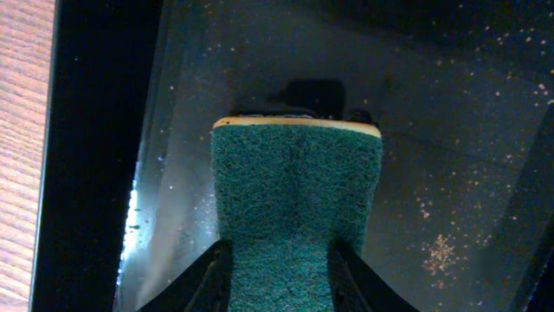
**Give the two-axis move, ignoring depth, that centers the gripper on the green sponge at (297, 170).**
0.7 cm to the right and 3.0 cm up

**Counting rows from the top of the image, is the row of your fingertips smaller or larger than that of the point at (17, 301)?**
Smaller

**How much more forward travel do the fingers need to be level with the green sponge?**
About 0.6 cm

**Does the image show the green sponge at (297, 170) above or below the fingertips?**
Above

